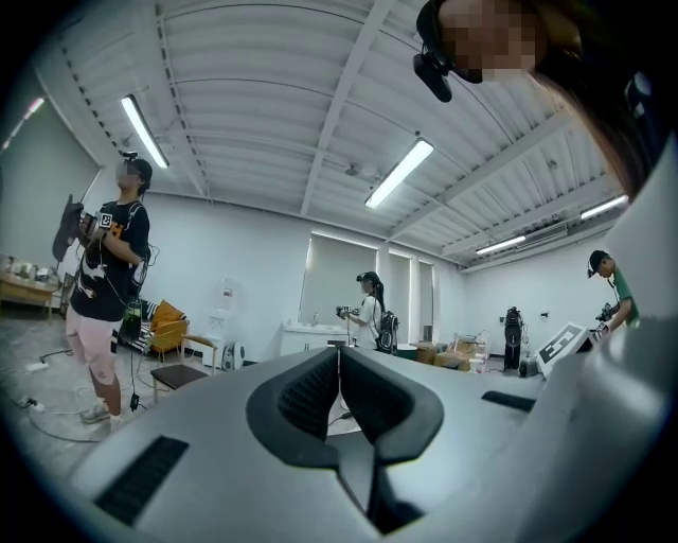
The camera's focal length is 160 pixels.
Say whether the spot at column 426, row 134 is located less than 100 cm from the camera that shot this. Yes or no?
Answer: no
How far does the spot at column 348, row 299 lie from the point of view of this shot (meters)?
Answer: around 3.520 m
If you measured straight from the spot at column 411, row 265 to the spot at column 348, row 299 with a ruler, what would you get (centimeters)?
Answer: around 224.9 cm
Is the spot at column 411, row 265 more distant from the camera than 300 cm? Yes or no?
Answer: yes
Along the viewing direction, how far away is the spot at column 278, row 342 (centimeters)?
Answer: around 278.1 cm
